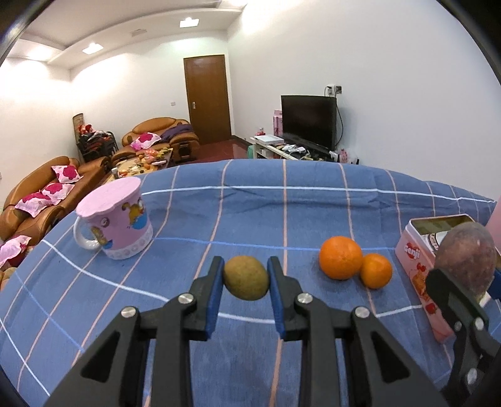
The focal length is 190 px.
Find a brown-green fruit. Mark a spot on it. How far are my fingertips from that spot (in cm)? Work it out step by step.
Where the fingertips would meet: pixel (244, 264), depth ≈ 13.1 cm
Brown-green fruit: pixel (246, 279), depth ≈ 10.0 cm
Ahead = object depth − fingertip depth = 10.0 − 13.1 = -3.1 cm
Right of the fingertips ≈ 0.1 cm
Down from the fingertips ≈ 0.0 cm
Straight-line distance = √(ahead² + right² + down²) = √((-3.1)² + 0.1² + 0.0²) = 3.1 cm
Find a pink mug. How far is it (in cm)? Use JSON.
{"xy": [113, 211], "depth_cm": 18.2}
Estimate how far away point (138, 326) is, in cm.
5.9
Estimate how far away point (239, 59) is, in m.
2.725
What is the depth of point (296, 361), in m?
0.112
